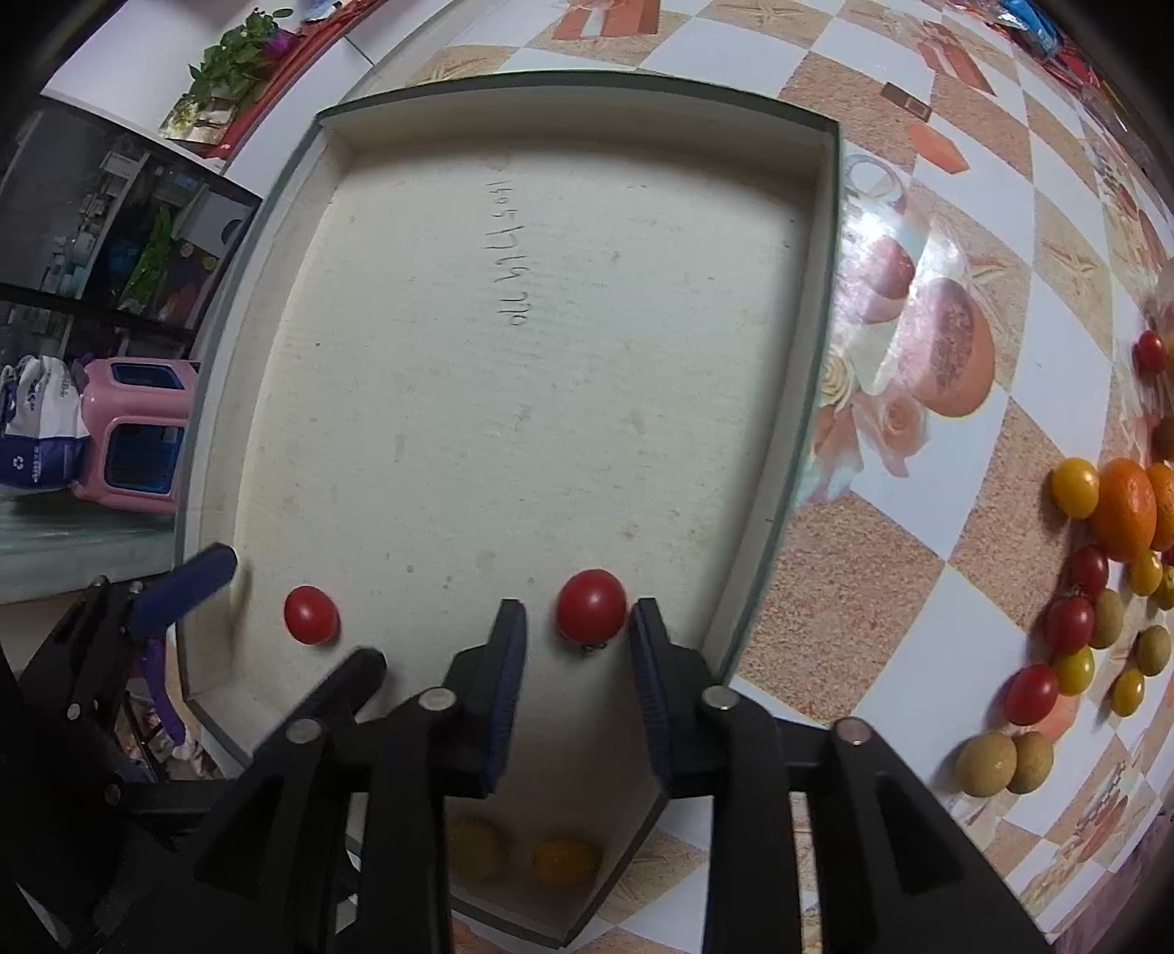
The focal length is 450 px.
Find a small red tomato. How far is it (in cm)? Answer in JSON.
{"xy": [593, 601], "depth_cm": 11.5}
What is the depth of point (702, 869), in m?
0.125
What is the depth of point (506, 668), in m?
0.093
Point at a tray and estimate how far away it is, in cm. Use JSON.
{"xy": [519, 326], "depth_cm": 13.4}
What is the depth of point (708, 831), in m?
0.125
